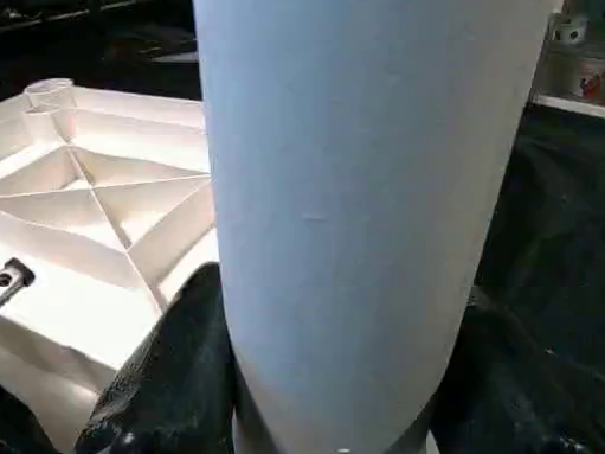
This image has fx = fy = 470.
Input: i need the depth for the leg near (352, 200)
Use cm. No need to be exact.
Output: 5
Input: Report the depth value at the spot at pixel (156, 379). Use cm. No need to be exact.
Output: 6
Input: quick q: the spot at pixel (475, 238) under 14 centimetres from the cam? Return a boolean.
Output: true
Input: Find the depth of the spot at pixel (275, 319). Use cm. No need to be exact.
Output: 6
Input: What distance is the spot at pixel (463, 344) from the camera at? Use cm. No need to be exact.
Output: 7
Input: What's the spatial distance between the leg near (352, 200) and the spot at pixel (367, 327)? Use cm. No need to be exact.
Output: 2
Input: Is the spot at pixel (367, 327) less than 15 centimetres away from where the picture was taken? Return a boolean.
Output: true
